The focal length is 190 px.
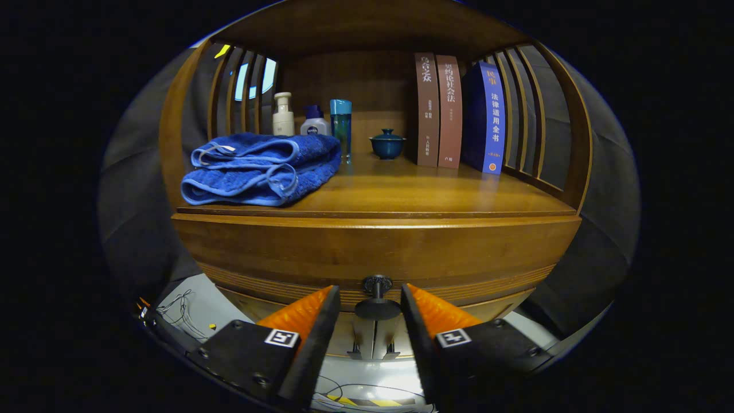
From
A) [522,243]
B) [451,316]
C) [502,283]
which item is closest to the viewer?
[451,316]

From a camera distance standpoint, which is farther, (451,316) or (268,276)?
(268,276)

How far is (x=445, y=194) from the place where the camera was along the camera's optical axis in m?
0.17

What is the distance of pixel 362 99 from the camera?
377 mm

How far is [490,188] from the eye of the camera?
0.646 ft

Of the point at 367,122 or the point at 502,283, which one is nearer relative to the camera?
the point at 502,283

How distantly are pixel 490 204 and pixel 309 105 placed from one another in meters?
0.47

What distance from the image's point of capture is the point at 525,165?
0.24 m

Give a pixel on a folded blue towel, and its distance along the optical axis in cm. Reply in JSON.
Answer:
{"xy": [261, 168], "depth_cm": 14.5}

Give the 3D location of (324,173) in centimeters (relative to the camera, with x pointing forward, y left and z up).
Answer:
(20.6, 5.3, 5.3)

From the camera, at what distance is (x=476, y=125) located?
282mm

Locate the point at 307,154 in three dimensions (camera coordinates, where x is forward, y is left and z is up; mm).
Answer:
(169, 63, 68)

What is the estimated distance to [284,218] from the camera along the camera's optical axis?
137 millimetres

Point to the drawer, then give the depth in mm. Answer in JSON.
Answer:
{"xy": [372, 252], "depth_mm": 132}

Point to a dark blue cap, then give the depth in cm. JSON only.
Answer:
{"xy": [314, 111], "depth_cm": 30.5}

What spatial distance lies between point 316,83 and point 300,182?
40.9 cm

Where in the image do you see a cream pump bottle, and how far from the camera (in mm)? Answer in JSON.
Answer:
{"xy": [282, 115], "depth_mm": 284}

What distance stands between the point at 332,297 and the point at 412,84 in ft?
1.69

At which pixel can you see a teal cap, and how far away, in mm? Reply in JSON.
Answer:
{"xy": [341, 107], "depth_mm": 279}

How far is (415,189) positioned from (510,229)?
103 millimetres

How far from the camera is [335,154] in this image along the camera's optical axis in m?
0.26

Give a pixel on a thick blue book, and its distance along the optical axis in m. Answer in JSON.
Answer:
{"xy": [486, 117], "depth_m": 0.236}

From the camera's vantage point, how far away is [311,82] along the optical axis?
0.35 meters
